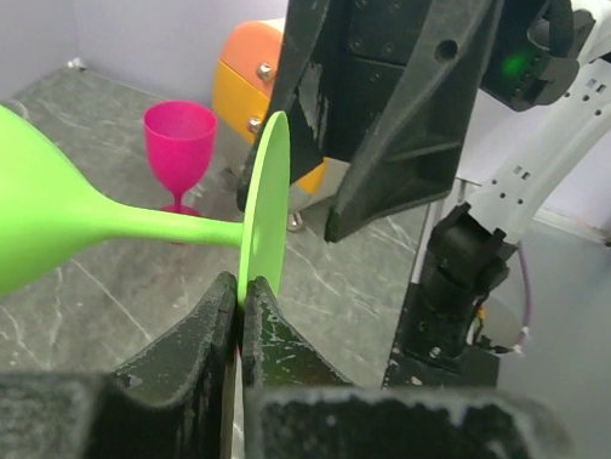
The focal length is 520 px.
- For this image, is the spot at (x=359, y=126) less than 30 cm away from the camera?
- yes
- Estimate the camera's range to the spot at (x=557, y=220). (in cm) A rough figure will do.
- Somewhere near 86 cm.
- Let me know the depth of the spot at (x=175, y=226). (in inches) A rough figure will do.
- Somewhere near 6 in.
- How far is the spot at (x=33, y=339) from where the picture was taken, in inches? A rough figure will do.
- Depth: 21 in.
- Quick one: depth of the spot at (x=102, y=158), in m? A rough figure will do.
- 0.77 m.
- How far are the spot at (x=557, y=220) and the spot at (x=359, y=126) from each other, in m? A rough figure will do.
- Close to 0.72 m.
